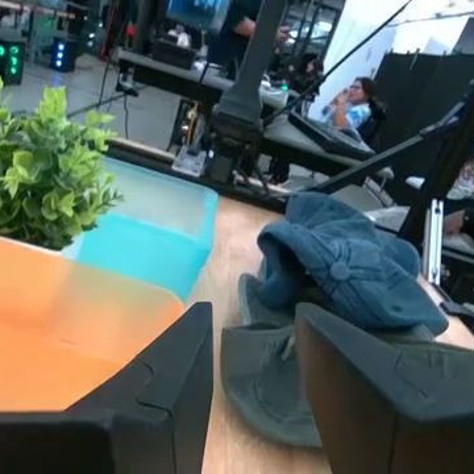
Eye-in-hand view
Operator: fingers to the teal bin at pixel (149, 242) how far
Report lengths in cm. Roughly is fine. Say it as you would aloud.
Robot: twenty-five centimetres
